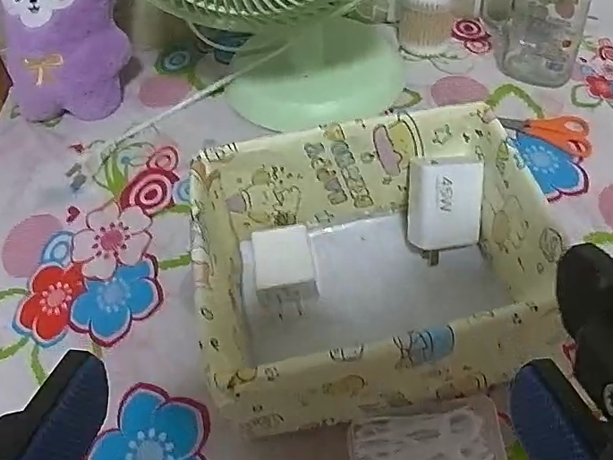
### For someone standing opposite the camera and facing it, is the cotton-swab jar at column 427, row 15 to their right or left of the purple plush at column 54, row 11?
Left

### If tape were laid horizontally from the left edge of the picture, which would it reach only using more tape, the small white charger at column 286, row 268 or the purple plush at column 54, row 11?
The small white charger

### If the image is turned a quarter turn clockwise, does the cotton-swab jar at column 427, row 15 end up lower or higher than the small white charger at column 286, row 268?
Lower

